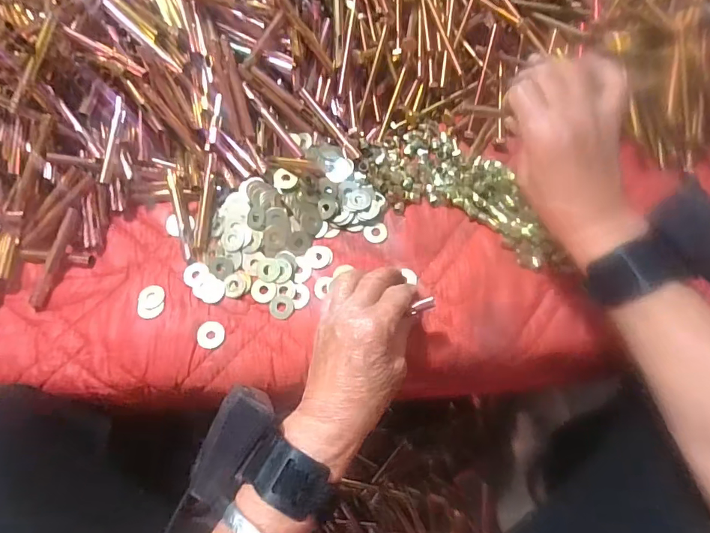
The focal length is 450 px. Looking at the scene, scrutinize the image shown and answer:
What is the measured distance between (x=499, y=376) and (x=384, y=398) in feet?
0.438

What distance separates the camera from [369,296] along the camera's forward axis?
1.134ft

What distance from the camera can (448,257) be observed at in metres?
0.415

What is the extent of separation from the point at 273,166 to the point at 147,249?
0.140 metres

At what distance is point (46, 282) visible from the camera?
1.358 feet

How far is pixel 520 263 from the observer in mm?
412

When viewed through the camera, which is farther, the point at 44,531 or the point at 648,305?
the point at 44,531

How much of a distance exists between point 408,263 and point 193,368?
20.8 cm

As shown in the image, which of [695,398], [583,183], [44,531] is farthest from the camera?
[44,531]

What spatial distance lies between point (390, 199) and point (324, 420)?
0.216 meters

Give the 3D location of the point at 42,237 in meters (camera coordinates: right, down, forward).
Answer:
(-0.281, -0.026, 0.423)

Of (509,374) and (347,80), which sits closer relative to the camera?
(509,374)

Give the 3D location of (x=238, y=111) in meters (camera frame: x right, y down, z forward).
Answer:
(-0.109, -0.147, 0.435)

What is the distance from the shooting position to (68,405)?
392 mm

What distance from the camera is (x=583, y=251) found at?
1.054 ft

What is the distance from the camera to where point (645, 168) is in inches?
17.85

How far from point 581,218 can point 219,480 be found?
30.6cm

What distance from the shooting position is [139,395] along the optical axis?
0.390 metres

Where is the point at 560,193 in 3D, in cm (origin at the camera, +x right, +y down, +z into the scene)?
(15.1, -5.3, 32.4)

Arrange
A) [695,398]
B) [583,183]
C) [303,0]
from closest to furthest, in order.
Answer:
[695,398] < [583,183] < [303,0]

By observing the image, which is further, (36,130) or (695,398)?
(36,130)

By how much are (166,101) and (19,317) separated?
0.751 ft

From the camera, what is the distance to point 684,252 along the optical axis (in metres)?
0.276
